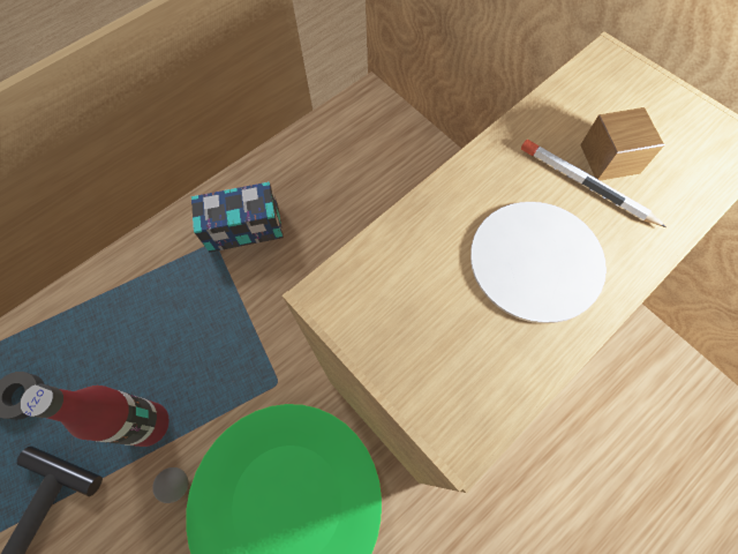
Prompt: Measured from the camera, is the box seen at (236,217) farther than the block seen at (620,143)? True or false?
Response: True.

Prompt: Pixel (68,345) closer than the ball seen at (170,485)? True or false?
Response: False.

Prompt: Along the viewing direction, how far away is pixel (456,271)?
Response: 353 mm.

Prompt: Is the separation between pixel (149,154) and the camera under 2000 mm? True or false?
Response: True.

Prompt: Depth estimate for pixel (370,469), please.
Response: 611 mm.

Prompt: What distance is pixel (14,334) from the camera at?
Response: 717 mm.

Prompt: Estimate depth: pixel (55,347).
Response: 707 mm.

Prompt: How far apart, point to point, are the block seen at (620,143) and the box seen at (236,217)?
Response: 525 mm.

